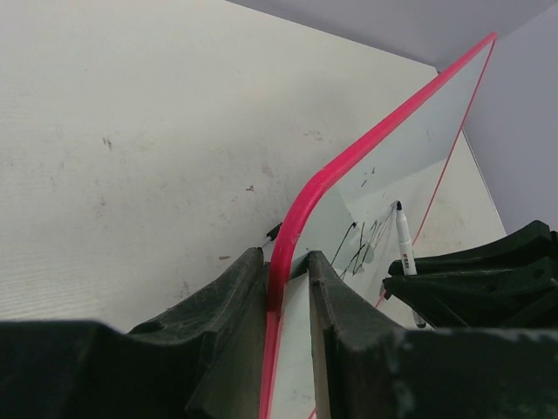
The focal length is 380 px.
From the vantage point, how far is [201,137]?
1.393 feet

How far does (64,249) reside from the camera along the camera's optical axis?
308mm

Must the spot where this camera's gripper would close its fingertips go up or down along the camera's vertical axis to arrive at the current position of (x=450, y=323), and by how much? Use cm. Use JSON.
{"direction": "down", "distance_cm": 7.1}

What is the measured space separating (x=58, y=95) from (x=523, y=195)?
3.026 feet

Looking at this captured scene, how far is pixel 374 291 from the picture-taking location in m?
0.317

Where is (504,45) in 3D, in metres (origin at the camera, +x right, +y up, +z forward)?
(0.532, 0.386, 0.859)

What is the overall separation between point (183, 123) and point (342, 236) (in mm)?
295

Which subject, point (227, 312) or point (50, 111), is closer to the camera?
point (227, 312)

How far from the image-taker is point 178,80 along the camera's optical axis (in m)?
0.432

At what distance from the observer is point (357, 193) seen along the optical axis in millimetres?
167

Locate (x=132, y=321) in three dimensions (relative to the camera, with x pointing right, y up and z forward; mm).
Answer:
(-122, -93, 318)

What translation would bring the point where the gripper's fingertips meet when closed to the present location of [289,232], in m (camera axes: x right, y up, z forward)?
(0.001, 0.011, -0.028)

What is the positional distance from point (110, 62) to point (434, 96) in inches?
12.71

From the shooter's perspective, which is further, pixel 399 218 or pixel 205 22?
pixel 205 22

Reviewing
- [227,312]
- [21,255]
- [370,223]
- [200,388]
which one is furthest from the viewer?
[21,255]

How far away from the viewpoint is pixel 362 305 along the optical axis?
0.288 ft

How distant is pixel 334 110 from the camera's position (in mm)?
592

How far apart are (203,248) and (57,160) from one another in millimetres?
148

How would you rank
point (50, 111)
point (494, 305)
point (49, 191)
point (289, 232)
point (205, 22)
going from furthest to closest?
point (205, 22), point (50, 111), point (49, 191), point (494, 305), point (289, 232)

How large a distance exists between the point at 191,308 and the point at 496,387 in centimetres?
6.9

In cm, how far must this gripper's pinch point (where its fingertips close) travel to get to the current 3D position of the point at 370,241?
10.4

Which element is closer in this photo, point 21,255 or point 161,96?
point 21,255

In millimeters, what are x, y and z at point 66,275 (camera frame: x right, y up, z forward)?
(-166, -52, 302)

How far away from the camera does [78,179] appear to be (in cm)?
33.3

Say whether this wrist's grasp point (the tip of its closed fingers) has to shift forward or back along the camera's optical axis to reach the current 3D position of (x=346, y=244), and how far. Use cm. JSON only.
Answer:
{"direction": "forward", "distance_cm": 3.8}

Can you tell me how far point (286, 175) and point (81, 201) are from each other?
23.8 centimetres

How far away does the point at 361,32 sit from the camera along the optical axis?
706 millimetres
